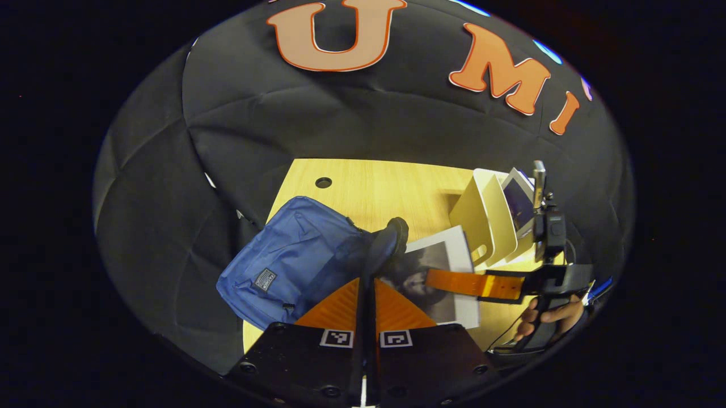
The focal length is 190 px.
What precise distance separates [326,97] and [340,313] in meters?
0.577

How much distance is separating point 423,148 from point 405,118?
169 mm

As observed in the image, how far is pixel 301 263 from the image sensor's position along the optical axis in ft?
1.050

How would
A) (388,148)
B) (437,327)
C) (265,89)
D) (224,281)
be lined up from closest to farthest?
1. (437,327)
2. (224,281)
3. (265,89)
4. (388,148)

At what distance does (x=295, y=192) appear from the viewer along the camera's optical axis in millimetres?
577

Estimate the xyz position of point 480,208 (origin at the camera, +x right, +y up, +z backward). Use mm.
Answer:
(281, 1, -368)

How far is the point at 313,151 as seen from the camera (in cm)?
65.6

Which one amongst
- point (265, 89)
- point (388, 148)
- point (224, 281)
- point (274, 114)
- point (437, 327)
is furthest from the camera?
point (388, 148)

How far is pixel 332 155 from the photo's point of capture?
2.235 feet

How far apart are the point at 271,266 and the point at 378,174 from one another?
1.645ft

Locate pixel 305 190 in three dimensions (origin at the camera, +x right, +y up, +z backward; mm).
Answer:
(-189, 70, -586)

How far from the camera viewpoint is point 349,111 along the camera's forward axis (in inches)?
19.35

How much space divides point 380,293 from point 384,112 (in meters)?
0.559

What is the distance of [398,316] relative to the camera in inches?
3.42

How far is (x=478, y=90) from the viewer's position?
34.1cm

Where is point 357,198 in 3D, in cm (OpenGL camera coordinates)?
(-1.5, 3.5, -56.5)

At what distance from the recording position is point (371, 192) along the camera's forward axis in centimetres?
58.6

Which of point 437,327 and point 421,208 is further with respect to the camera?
point 421,208

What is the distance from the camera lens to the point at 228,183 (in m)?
0.596

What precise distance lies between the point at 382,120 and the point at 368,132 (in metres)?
0.069

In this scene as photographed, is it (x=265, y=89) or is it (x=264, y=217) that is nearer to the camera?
(x=265, y=89)

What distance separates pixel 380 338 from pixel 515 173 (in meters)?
0.506

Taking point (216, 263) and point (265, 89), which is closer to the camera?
point (265, 89)
